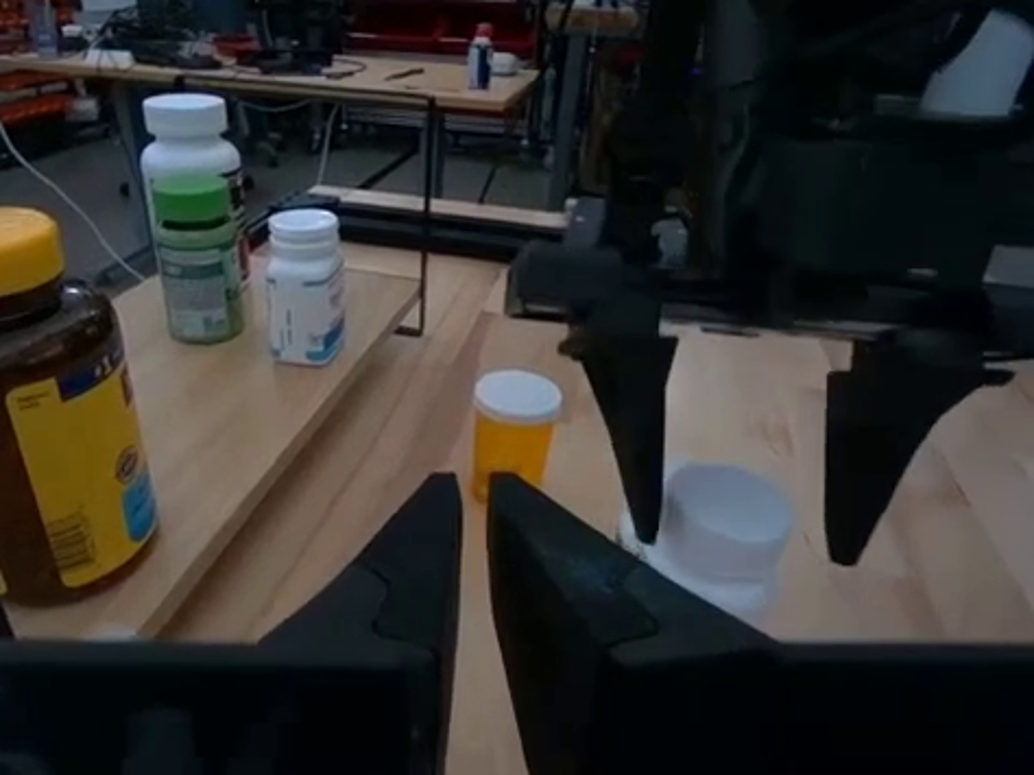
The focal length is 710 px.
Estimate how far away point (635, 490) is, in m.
0.24
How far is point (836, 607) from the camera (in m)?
0.34
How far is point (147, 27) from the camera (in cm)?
237.8
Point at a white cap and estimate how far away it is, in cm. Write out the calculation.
Position in the image: (518, 396)
Edge pixels: (476, 397), (561, 397)
Apparent span = 561 - 476 = 85 px
Real span ≈ 4.4 cm
Depth = focal length * real span / apparent span = 710 * 4.4 / 85 = 36.8 cm
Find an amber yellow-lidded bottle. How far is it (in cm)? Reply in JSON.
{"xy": [5, 341], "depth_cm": 22.0}
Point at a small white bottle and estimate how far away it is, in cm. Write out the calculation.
Position in the image: (306, 291)
Edge pixels: (305, 210), (305, 363)
Apparent span = 363 - 210 = 153 px
Real span ≈ 8.9 cm
Depth = focal length * real span / apparent span = 710 * 8.9 / 153 = 41.3 cm
